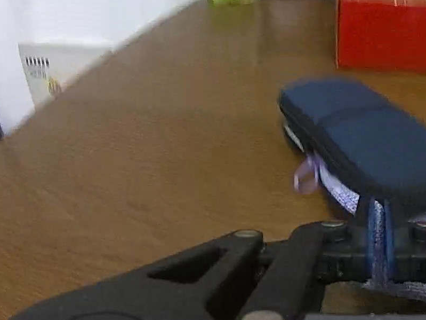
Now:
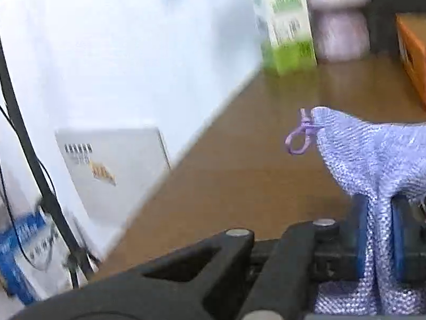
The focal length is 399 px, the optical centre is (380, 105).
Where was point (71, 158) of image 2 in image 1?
[30, 71]
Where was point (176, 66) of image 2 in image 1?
out of view
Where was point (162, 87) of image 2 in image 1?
[118, 7]
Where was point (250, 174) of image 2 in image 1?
[119, 108]
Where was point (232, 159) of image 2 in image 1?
[114, 89]
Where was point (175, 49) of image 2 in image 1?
out of view
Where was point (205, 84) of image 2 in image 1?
[157, 7]
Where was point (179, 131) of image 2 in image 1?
hidden
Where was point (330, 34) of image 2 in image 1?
out of view
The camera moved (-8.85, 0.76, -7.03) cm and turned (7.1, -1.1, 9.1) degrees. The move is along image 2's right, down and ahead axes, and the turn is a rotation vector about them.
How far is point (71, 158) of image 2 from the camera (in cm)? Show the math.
Match in image 1: (30, 71)
Lens distortion: too large to triangulate
Depth by eye: about 91.2 cm
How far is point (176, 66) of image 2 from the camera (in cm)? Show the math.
Match in image 1: out of view, so can't triangulate
Depth by eye: about 81.4 cm
